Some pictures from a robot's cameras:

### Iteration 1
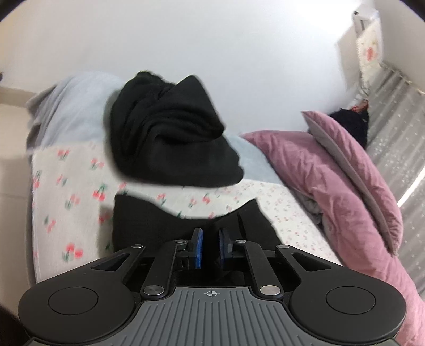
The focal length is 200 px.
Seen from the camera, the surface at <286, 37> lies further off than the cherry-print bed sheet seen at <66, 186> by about 33.4 in.

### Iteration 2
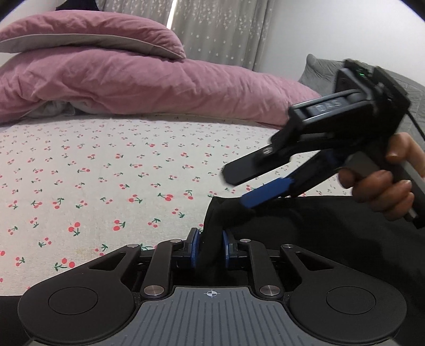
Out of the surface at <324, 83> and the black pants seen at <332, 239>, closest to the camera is the black pants seen at <332, 239>.
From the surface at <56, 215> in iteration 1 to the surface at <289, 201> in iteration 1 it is 22.0 in.

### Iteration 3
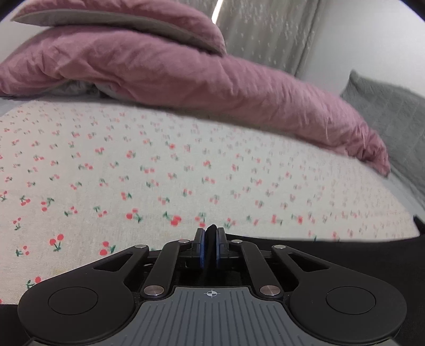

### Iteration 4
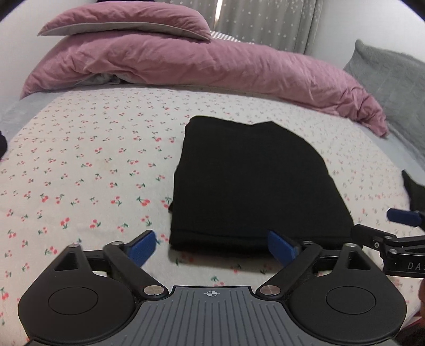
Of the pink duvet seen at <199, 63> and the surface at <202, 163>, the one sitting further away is the pink duvet seen at <199, 63>.
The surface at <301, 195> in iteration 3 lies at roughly 11.2 in from the camera.
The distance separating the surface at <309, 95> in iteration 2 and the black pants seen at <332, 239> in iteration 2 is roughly 33.2 in.
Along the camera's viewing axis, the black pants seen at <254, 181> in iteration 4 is 9.4 in out.
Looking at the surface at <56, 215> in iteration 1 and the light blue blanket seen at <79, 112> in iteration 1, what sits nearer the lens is the surface at <56, 215> in iteration 1.
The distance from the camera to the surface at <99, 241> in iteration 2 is 5.7 in.
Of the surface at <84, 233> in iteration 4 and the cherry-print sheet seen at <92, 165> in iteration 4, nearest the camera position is the surface at <84, 233> in iteration 4.
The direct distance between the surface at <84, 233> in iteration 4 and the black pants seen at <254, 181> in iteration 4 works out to 8.3 in.
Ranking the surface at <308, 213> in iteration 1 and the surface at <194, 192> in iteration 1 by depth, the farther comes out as the surface at <308, 213> in iteration 1.
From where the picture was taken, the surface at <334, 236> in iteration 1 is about 22.0 in away.
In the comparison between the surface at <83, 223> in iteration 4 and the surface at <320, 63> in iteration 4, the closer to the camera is the surface at <83, 223> in iteration 4.
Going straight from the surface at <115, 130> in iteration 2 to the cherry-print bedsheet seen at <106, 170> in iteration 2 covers 6.1 in.
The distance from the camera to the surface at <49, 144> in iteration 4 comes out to 11.0 in.
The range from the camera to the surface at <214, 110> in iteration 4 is 18.4 in.
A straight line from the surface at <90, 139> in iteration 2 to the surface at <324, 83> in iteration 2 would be 67.4 in long.
